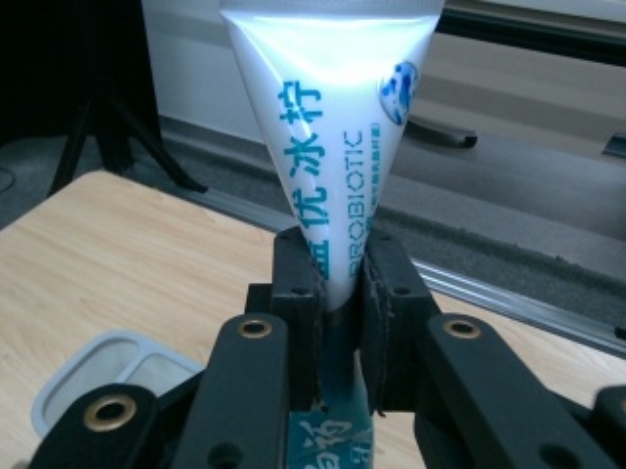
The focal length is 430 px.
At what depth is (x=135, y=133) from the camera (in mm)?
1415

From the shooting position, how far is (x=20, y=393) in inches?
13.95

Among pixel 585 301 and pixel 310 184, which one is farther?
pixel 585 301

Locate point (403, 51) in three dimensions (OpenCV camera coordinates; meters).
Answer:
(0.016, -0.032, 0.074)

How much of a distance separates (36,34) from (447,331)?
1.761 meters

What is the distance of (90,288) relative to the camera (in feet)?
1.450

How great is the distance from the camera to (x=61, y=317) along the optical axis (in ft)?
1.355

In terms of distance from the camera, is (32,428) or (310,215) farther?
(32,428)

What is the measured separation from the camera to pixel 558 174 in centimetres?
173.7

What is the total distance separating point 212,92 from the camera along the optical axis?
1535 millimetres

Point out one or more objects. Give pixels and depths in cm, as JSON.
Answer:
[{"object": "white toothpaste tube", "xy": [331, 126], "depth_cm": 7.6}]

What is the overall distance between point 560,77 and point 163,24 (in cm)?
123.1

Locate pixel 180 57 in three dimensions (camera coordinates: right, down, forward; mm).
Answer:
(-469, -628, 1483)

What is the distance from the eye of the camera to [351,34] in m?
0.072

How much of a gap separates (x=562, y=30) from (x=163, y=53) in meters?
1.248

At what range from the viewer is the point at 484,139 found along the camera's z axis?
189.4cm

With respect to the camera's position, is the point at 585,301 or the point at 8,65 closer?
the point at 585,301

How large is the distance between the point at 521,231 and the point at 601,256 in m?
0.247
